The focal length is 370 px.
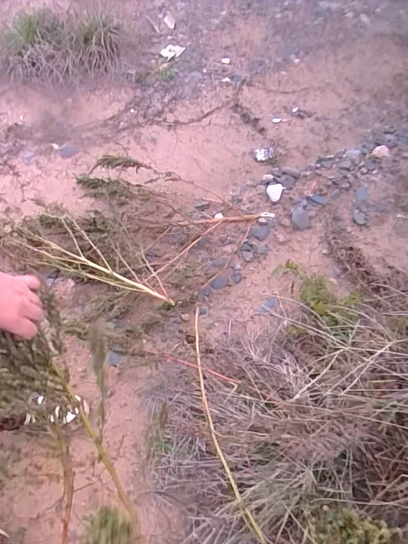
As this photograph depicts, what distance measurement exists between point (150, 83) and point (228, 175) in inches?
26.05

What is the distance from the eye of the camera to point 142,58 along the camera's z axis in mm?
1673

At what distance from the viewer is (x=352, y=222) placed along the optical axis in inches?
45.15

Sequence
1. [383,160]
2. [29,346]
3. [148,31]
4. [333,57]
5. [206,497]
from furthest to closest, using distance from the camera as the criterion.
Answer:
[148,31], [333,57], [383,160], [206,497], [29,346]

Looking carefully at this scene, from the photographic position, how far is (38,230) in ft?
3.483

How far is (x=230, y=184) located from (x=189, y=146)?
0.270 m

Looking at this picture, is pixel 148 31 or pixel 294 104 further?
pixel 148 31

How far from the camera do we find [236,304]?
1.028 m

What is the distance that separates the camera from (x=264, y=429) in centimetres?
76.0

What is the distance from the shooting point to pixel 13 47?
62.92 inches

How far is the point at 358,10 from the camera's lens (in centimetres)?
180.5

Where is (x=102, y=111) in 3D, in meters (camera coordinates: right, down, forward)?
(-0.424, -0.668, 1.537)

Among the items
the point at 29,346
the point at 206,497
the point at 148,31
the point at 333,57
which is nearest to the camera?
the point at 29,346

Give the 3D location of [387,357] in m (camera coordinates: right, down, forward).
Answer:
(0.344, 0.160, 0.694)

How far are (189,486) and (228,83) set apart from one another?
1.463m

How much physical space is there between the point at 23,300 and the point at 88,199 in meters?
0.835

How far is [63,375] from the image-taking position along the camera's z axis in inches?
20.88

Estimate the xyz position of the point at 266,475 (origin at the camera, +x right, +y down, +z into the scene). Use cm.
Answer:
(12.3, 40.0, 72.6)

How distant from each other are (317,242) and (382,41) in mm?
1186

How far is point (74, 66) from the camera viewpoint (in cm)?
161.0

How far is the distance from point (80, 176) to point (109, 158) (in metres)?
0.410

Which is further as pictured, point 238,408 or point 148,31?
point 148,31

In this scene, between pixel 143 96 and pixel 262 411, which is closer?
pixel 262 411
